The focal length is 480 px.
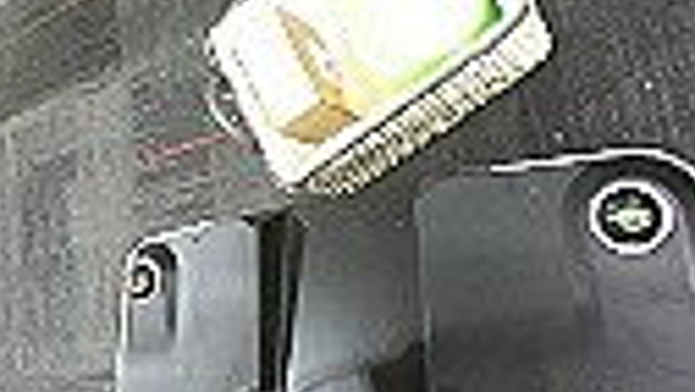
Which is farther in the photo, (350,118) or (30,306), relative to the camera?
(30,306)

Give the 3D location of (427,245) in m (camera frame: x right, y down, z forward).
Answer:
(0.073, 0.045, 0.436)

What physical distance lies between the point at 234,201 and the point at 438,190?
0.56 m

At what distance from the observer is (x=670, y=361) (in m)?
0.33

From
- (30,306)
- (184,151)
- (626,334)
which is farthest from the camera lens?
(30,306)

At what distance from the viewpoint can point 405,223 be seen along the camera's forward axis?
0.50 metres

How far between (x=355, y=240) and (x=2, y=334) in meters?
1.21

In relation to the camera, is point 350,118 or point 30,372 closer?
point 350,118

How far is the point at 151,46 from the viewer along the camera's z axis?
104.0 cm

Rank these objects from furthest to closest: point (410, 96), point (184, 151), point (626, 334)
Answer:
1. point (184, 151)
2. point (410, 96)
3. point (626, 334)

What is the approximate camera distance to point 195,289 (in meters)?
0.58

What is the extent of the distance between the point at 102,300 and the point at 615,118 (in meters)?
1.06

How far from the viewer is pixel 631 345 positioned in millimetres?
346

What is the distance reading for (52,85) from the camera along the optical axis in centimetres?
121.0

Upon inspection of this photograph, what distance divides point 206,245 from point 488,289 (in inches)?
13.22

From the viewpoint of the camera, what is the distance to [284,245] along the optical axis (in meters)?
0.57

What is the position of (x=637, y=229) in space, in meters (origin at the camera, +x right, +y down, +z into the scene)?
(0.213, 0.024, 0.349)

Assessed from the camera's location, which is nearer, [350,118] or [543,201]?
[543,201]

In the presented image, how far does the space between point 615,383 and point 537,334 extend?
0.201ft

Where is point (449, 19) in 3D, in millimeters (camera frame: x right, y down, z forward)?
(126, -218, 586)

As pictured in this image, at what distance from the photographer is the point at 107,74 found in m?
1.11

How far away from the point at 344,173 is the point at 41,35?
3.409 feet

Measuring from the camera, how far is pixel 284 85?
0.68 m
